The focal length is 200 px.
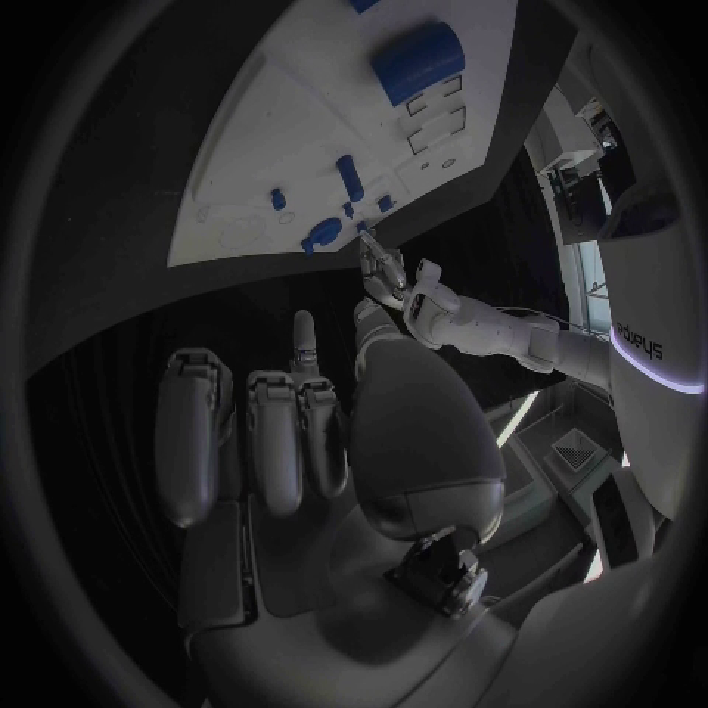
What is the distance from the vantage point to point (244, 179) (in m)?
0.128

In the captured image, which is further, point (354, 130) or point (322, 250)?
point (322, 250)

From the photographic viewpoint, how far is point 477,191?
1.380 feet

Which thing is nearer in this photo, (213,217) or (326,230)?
(213,217)

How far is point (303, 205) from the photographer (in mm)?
216

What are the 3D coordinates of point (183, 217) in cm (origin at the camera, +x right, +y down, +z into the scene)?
(-15.9, -10.4, 13.4)

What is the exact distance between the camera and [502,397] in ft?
3.728

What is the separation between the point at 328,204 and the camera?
0.854 feet

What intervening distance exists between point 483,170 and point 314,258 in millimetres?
432

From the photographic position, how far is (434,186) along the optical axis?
320 millimetres

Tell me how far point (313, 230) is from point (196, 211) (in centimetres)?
20.1

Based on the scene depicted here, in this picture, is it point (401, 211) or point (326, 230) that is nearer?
point (326, 230)

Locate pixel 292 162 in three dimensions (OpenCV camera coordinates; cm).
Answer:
(-4.9, -13.4, 14.1)

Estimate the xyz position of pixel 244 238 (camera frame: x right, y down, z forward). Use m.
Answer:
(-0.142, -0.125, 0.231)

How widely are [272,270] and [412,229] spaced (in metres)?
0.463

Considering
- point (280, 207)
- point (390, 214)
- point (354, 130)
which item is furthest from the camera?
point (390, 214)

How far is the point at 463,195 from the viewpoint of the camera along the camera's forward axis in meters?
0.427

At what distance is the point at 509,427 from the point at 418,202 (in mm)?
1721

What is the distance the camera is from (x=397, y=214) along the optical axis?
1.372 ft

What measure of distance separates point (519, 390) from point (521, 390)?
0.041 ft

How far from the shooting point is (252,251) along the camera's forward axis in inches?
10.93

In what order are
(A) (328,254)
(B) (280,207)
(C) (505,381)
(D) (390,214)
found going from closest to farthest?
(B) (280,207) → (D) (390,214) → (A) (328,254) → (C) (505,381)

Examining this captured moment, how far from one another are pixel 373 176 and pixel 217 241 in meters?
0.220
